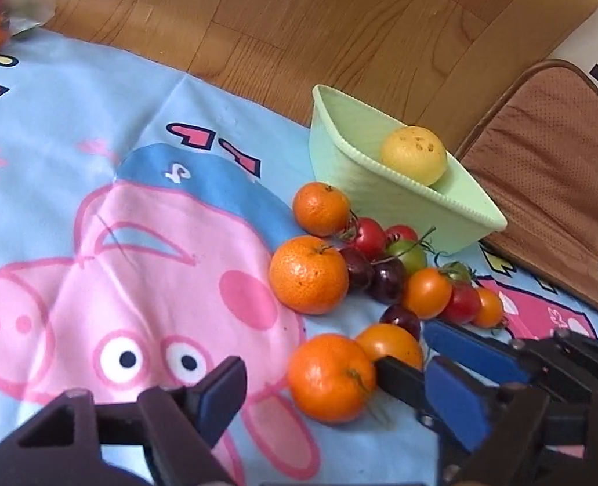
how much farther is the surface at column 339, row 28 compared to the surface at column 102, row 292 Around 0.252 meters deeper.
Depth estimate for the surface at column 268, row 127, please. Its depth is about 0.386 meters.
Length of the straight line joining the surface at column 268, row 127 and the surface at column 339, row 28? roughly 0.147 meters
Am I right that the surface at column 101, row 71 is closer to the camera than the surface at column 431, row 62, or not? Yes
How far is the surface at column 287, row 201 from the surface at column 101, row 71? Around 0.203 meters, point to point.
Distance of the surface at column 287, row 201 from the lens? That's 0.301 meters.
